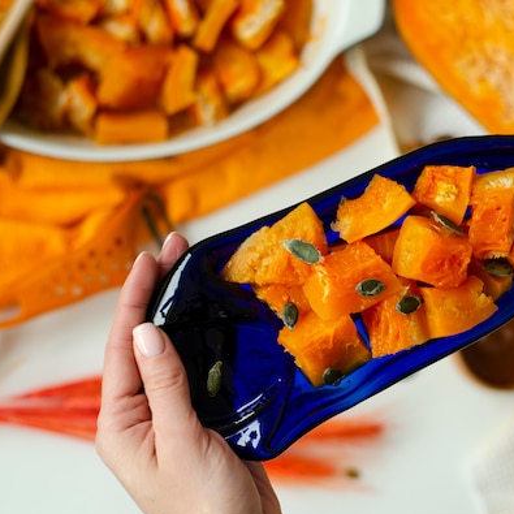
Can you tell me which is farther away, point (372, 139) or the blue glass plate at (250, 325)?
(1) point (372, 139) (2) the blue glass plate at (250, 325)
1
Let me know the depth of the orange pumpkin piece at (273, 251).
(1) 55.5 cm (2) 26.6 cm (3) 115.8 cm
1
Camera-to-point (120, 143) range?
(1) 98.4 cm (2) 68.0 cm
2
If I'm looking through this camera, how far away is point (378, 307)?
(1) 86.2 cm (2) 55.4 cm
2
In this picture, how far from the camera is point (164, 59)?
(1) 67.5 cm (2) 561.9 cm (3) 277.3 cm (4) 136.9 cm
1
